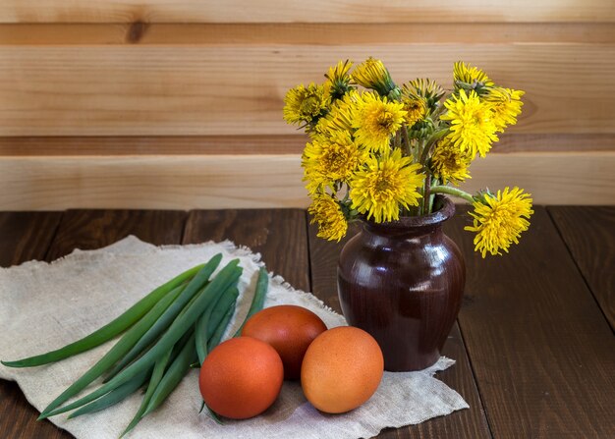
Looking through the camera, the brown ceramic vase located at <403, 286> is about 88 cm away.
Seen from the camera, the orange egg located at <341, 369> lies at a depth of 84 cm.
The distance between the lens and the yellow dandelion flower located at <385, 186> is 83 cm.
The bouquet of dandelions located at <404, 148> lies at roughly 86 cm from the camera.
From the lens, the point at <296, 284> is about 106 cm away.
